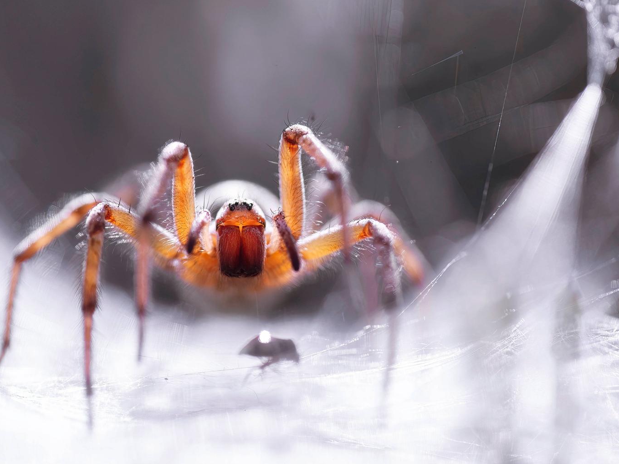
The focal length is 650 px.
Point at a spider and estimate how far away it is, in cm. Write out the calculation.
Pixel: (226, 236)
Endpoints: (12, 264), (394, 222)
Size in pixels = √((394 - 12)² + (264 - 222)²) = 384 px
True size ≈ 2.2 cm
Depth = focal length × true size / size in pixels = 650 × 2.2 / 384 = 3.7 cm
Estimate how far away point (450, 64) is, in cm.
4.2
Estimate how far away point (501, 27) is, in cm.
4.1
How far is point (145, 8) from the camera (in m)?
0.048
